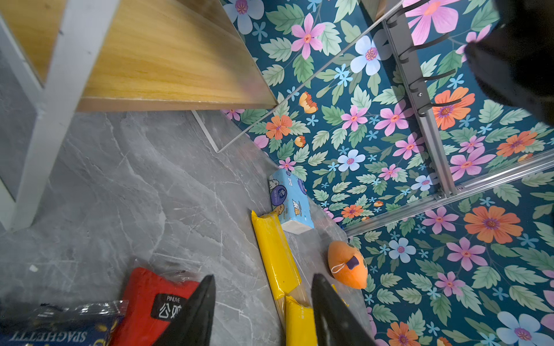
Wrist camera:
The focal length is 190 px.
Report the point-to-point distance between the dark blue-and-gold pack near x=57, y=332 and point x=418, y=247. (in inches) Number only.
Answer: 36.1
Say the depth of point x=194, y=322. (in inches) Number only.
Answer: 2.6
Where in the image can you see a shelf?
Answer: x=167, y=60
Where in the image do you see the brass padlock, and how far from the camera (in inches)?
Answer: Brass padlock not visible
Compute the norm of the vector from point x=83, y=105 to point x=54, y=73. (in inches) Number only.
Answer: 0.7
